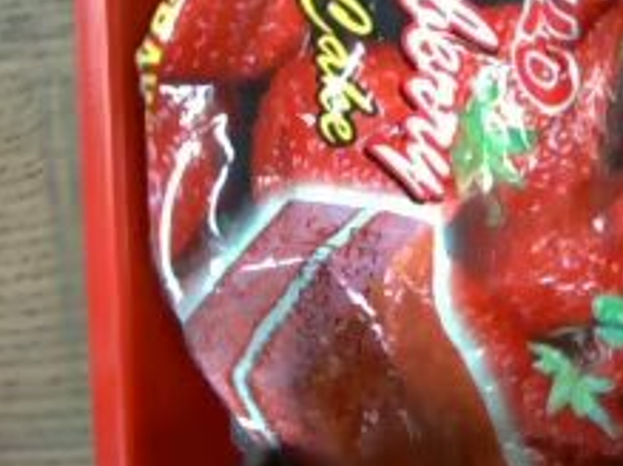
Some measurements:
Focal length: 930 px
Question: At what distance from the camera does the point at x=439, y=106 appear?
A. 16.5cm
B. 7.8cm
C. 34.6cm
D. 72.8cm
Answer: B

Question: How far is the point at x=561, y=1 from where the picture was taken?
A. 12.2cm
B. 7.5cm
C. 32.3cm
D. 19.8cm
Answer: B

Question: How far is the point at x=368, y=353 from the point at x=300, y=331, in cm?
Answer: 0.7cm

Question: Compute the depth of the point at x=118, y=299 in camera coordinates.
A. 10.3cm
B. 4.0cm
C. 6.4cm
Answer: A

